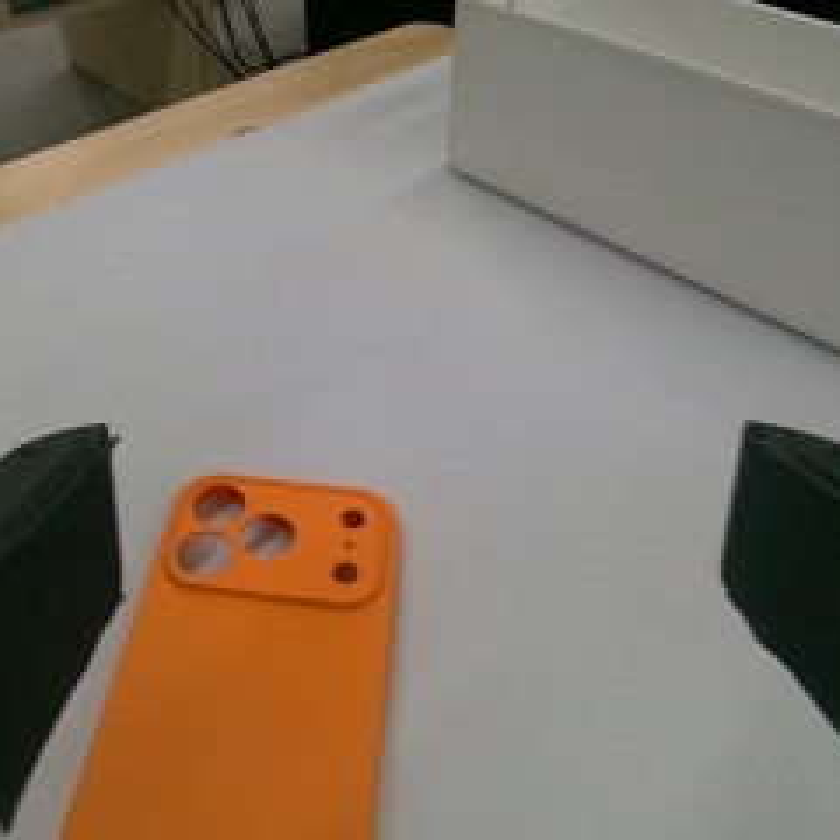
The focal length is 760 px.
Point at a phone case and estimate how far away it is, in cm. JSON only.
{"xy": [257, 691], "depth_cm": 20.6}
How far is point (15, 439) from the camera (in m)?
0.28
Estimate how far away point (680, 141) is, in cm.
32.0
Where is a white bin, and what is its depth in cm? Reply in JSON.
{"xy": [757, 173], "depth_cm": 30.5}
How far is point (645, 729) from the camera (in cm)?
21.4
